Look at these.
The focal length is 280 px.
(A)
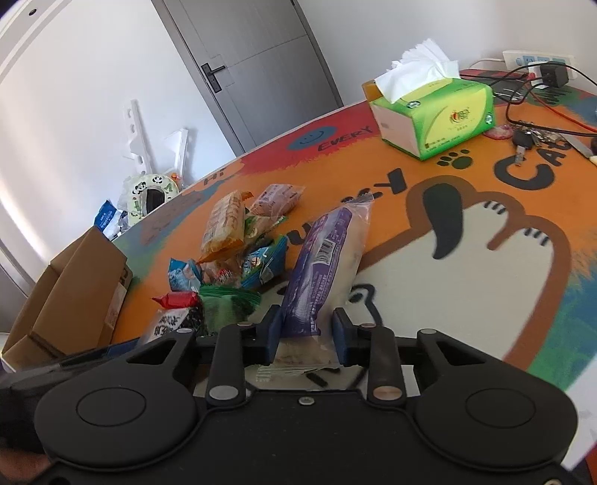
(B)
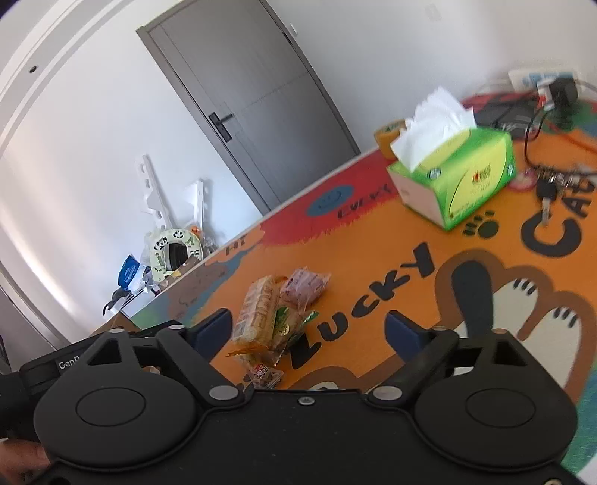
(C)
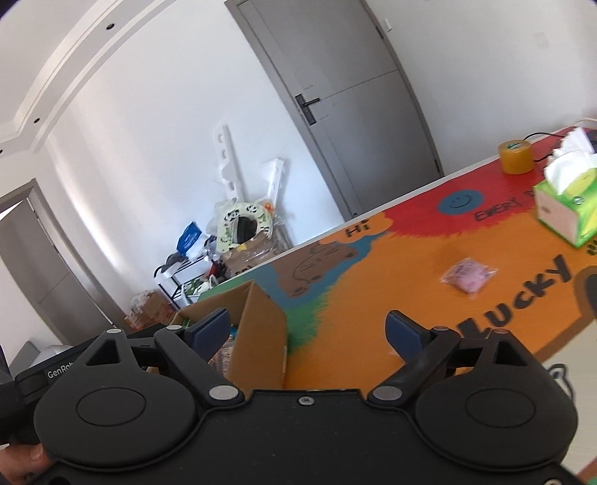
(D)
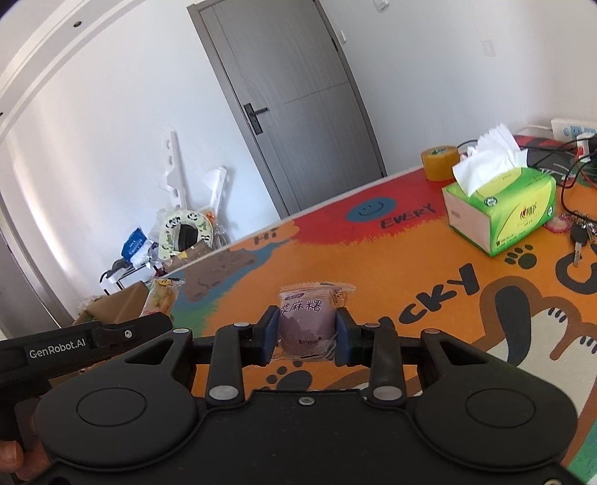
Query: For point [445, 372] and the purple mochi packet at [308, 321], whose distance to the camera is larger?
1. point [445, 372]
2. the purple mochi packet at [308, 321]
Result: 2. the purple mochi packet at [308, 321]
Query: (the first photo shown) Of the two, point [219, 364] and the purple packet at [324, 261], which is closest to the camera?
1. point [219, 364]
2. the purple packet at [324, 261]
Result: 1. point [219, 364]
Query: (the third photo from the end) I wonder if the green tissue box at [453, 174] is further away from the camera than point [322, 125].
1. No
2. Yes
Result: 1. No
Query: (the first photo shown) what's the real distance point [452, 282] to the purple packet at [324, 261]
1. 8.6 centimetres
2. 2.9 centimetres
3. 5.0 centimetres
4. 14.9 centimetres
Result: 1. 8.6 centimetres
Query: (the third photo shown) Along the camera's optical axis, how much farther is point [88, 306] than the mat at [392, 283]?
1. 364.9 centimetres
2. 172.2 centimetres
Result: 2. 172.2 centimetres
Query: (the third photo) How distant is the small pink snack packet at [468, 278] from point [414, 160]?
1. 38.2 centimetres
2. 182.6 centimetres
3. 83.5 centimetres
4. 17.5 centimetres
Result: 2. 182.6 centimetres
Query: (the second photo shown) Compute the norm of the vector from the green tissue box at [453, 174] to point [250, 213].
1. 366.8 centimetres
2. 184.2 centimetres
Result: 2. 184.2 centimetres
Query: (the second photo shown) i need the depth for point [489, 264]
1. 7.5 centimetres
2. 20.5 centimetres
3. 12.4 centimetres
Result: 2. 20.5 centimetres
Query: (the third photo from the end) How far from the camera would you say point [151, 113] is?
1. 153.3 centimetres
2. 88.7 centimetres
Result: 1. 153.3 centimetres
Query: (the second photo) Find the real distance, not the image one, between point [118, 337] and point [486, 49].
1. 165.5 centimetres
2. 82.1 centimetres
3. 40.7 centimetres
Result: 2. 82.1 centimetres
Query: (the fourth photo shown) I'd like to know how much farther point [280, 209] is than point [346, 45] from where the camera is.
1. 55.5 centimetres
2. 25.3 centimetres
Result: 1. 55.5 centimetres
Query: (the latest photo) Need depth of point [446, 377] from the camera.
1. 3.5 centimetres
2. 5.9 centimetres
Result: 2. 5.9 centimetres
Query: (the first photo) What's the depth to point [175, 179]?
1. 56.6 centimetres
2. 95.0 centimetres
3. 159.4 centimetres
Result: 3. 159.4 centimetres
